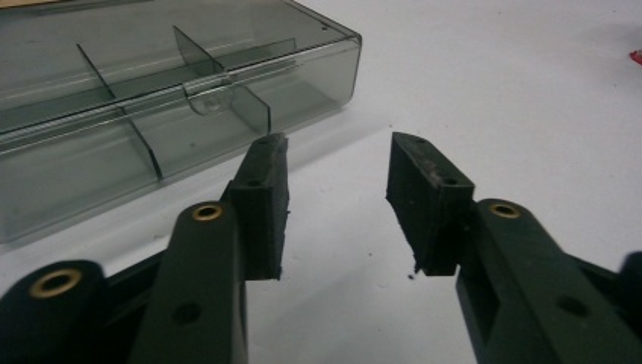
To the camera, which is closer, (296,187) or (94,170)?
(94,170)

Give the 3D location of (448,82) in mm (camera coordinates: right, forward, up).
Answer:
(98, 247, 75)

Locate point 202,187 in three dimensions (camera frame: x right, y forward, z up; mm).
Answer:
(-57, 159, -3)

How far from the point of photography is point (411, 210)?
0.092m

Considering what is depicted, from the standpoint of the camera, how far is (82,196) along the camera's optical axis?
0.435ft

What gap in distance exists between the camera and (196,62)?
0.220 meters

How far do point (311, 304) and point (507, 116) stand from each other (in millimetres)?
185

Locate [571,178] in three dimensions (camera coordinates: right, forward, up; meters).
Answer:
(0.139, 0.179, 0.002)

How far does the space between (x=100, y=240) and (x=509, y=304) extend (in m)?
0.147

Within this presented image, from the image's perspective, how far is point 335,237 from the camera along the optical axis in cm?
14.4

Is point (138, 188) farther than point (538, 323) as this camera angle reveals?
Yes

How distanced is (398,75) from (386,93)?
0.102 feet

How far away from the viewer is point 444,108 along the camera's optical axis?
22.2 centimetres

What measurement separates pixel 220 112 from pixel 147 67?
12.0 cm

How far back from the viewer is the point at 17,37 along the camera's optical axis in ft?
0.578

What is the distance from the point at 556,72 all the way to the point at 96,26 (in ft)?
1.121

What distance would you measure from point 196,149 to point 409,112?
0.445 feet

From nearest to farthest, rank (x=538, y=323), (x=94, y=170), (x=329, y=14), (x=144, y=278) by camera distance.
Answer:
(x=538, y=323) → (x=144, y=278) → (x=94, y=170) → (x=329, y=14)

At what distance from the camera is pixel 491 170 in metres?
0.180

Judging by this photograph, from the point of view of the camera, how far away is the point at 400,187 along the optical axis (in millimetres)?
100

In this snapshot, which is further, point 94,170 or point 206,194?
point 206,194

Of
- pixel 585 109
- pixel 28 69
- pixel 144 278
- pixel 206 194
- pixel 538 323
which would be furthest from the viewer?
pixel 585 109

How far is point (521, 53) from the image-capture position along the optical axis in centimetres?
29.5
